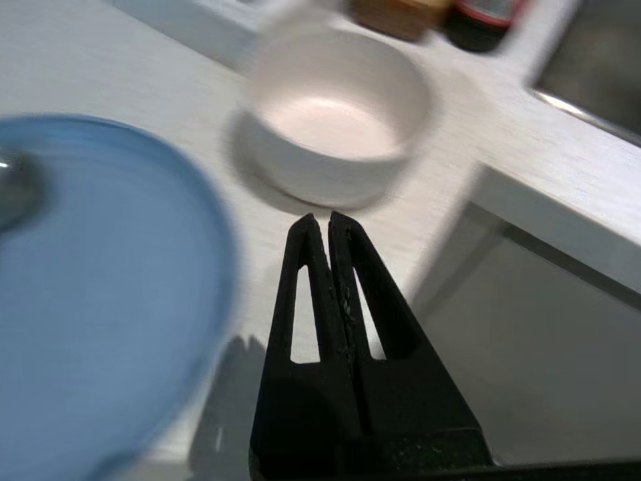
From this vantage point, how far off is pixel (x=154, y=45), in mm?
352 millimetres, roughly.
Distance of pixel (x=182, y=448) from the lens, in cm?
The camera is 19.4 centimetres from pixel (x=182, y=448).
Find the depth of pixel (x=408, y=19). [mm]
About 378 millimetres.
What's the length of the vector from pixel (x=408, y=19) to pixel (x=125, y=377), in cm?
Somewhere around 35.4 centimetres.
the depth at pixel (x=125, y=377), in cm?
I'd say 20.2 centimetres.
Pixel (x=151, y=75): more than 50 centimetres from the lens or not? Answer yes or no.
No.
